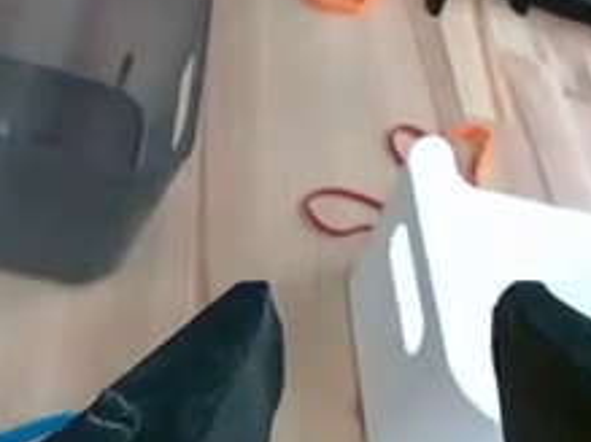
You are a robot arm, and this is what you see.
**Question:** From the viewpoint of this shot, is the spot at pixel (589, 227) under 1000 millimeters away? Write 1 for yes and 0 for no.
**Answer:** 1

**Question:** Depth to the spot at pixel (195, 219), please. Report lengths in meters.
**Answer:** 0.411 meters

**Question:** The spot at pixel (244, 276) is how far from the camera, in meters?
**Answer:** 0.400 meters

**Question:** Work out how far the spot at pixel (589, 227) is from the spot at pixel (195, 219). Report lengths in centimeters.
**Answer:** 19.1 centimeters

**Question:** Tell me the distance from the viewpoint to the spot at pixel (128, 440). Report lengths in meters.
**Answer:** 0.068 meters

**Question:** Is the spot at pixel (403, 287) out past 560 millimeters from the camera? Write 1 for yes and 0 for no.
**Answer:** 0

